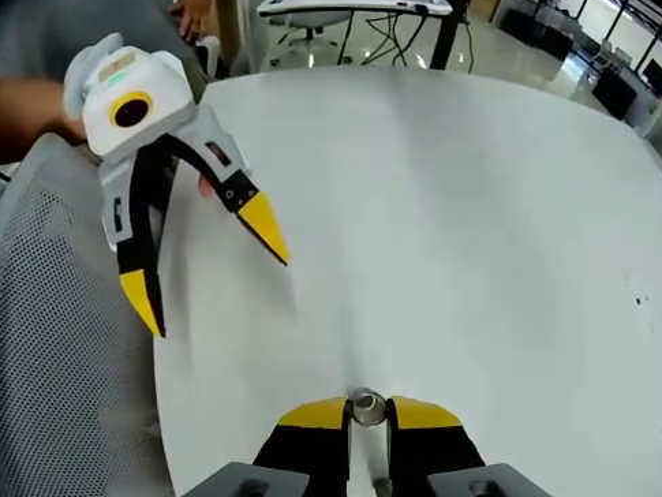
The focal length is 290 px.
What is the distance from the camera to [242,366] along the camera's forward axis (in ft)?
0.697

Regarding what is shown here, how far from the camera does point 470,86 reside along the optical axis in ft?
1.428

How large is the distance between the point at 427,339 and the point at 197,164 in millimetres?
226

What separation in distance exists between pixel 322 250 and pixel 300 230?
0.031m

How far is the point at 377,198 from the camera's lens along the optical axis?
29.2cm

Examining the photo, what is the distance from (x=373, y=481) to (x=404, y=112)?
0.431 m

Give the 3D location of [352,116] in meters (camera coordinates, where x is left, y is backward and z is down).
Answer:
(-0.026, -0.363, -0.179)

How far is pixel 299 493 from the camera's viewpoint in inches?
1.83

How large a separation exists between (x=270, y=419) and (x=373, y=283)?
14.3cm

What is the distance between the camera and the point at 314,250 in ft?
0.863

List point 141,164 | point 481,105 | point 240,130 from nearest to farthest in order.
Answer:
point 141,164 → point 240,130 → point 481,105

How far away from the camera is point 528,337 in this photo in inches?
8.62

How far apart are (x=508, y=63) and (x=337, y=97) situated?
10.704 feet

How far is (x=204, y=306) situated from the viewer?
0.777ft

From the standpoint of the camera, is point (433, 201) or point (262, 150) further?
point (262, 150)

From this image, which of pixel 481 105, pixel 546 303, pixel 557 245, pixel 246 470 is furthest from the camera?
pixel 481 105

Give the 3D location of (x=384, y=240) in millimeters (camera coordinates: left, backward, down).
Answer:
(-50, -268, -7)

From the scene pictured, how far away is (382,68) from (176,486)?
2.078 feet

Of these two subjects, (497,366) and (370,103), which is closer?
(497,366)

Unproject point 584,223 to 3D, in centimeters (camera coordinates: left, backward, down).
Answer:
(-35.2, -29.0, -4.6)

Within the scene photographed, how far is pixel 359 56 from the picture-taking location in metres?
1.909

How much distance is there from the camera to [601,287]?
0.243 meters

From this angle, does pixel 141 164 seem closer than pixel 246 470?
No
